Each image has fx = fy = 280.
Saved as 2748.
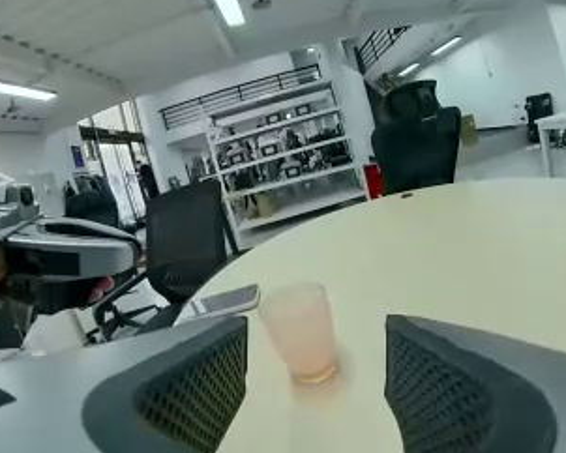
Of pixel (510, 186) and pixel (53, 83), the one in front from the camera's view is pixel (510, 186).
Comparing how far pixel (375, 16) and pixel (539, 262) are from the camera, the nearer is pixel (539, 262).
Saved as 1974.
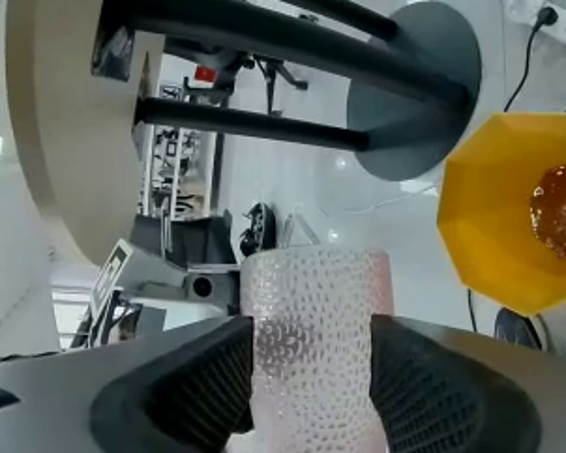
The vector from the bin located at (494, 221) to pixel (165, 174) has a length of 410 cm.
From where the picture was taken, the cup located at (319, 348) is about 12 cm away.
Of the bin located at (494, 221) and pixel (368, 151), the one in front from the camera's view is the bin located at (494, 221).
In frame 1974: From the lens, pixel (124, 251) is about 23 cm away.
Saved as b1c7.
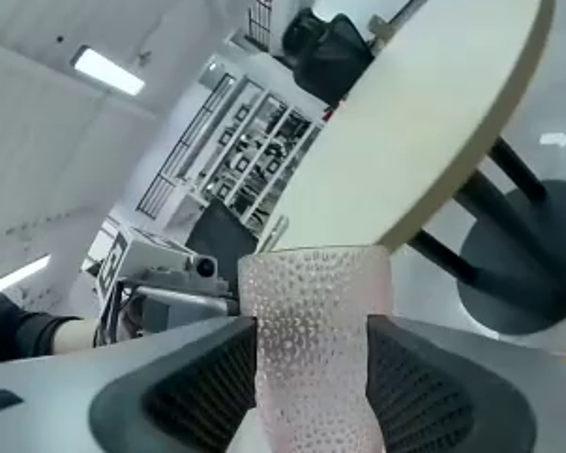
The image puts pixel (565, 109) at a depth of 81 cm.
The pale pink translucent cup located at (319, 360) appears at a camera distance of 11 cm.
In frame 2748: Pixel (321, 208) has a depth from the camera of 408 cm.
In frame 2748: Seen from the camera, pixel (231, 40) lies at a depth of 359 cm.
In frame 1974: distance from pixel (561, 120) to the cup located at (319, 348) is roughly 33 cm
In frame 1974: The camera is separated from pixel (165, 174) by 388 cm.
